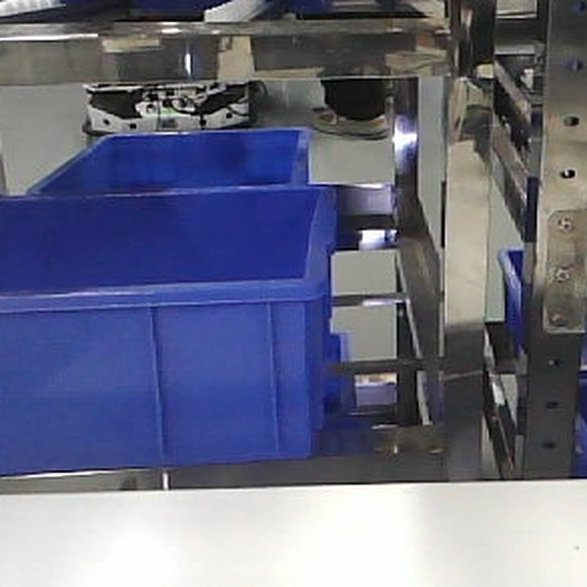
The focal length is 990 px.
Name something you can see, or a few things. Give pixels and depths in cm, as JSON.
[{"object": "large blue plastic bin", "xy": [83, 329], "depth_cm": 85.0}]
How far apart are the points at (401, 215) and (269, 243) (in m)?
0.487
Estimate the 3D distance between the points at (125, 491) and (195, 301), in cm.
16.1
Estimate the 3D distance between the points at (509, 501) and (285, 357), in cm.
23.2
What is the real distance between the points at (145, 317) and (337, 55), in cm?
29.2
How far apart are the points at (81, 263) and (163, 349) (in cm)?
37.1
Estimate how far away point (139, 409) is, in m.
0.873
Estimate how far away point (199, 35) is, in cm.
75.7
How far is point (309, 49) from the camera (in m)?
0.757
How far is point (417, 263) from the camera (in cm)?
147.4
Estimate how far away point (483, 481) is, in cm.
79.4
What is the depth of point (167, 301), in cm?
83.3
